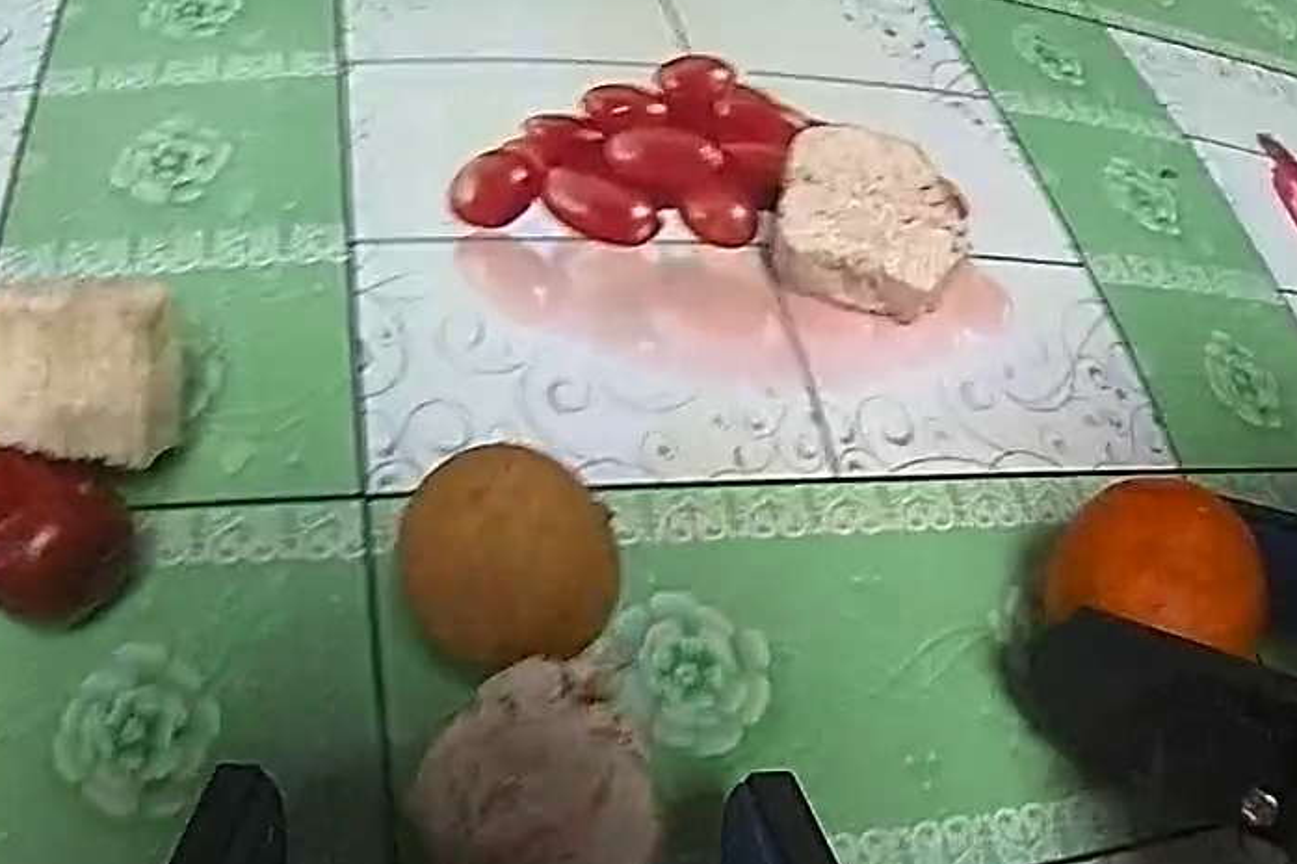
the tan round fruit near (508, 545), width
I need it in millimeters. 24
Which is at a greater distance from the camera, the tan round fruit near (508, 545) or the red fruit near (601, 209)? red fruit
